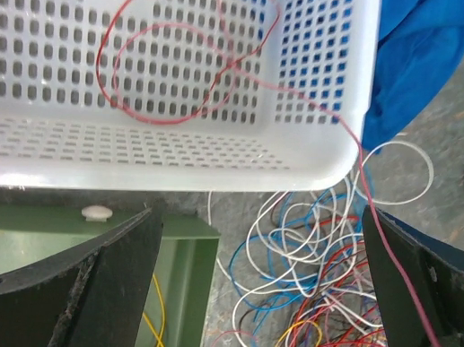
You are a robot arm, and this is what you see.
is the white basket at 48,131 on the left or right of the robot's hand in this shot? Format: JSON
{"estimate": "left"}
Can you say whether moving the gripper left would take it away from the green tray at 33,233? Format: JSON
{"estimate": false}
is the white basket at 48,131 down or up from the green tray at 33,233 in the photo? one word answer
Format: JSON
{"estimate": "up"}
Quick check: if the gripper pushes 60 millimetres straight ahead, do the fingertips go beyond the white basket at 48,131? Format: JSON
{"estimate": false}
